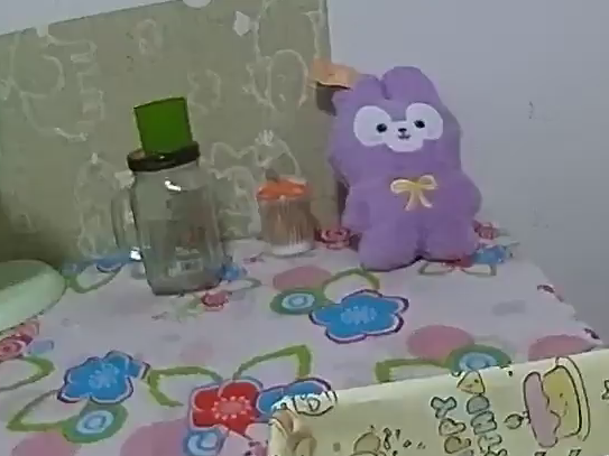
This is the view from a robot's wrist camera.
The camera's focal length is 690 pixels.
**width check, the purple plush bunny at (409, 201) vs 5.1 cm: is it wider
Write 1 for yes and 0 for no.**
1

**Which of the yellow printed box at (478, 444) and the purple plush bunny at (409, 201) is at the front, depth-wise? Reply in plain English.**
Measured from the camera, the closer of the yellow printed box at (478, 444) and the purple plush bunny at (409, 201) is the yellow printed box.

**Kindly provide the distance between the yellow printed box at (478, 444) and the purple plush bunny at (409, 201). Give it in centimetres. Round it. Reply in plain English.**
The segment joining the yellow printed box at (478, 444) and the purple plush bunny at (409, 201) has a length of 37 cm.

